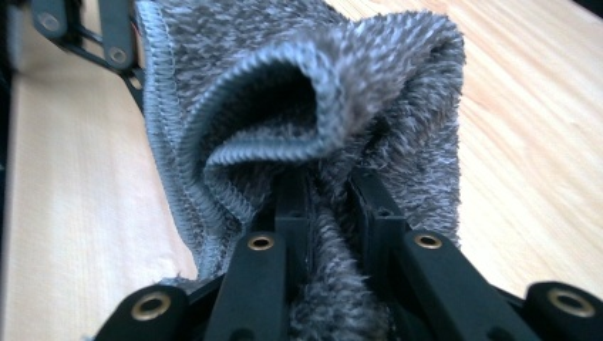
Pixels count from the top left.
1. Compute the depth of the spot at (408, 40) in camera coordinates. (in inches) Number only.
2.9
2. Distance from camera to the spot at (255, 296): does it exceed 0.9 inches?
yes
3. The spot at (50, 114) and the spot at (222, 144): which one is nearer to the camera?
spot at (222, 144)
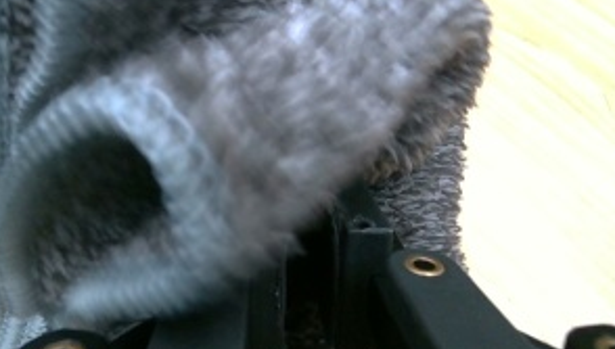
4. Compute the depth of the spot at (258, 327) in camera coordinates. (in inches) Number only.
2.9
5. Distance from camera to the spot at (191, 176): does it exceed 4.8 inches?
no
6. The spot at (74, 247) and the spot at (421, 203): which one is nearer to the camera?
spot at (74, 247)
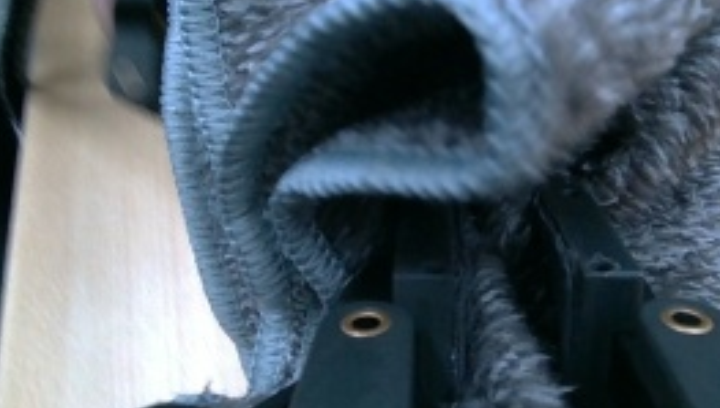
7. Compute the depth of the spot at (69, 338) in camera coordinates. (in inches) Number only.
8.6
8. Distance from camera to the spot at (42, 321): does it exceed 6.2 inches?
yes
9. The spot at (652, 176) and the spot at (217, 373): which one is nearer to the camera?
spot at (652, 176)
